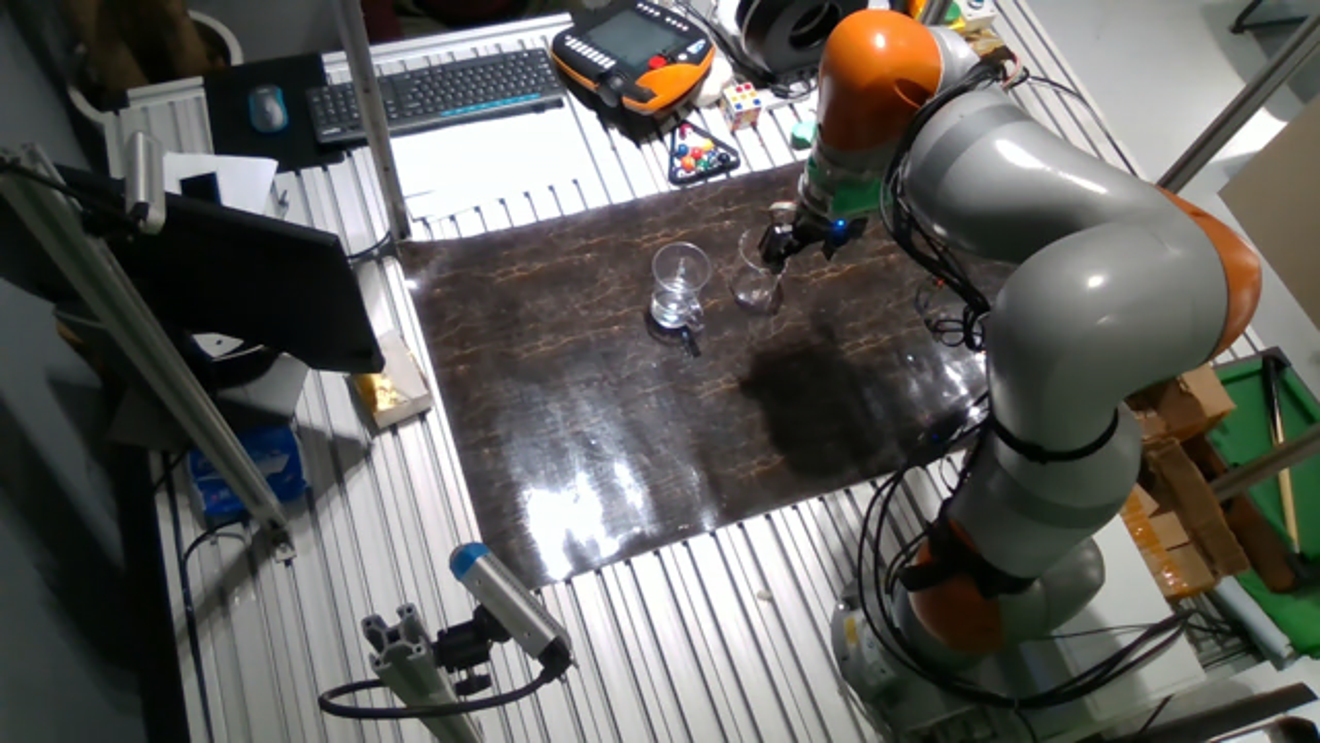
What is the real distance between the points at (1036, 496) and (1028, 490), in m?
0.009
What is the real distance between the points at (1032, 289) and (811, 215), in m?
0.501
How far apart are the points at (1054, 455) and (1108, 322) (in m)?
0.148
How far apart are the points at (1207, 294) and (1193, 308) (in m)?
0.015
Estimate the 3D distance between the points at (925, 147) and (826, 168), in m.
0.240
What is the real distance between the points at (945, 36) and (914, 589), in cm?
58.8
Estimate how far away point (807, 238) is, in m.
1.248
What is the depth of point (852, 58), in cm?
95.5
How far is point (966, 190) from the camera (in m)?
0.832
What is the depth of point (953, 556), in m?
0.934
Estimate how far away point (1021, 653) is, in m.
0.965
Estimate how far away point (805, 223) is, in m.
1.214
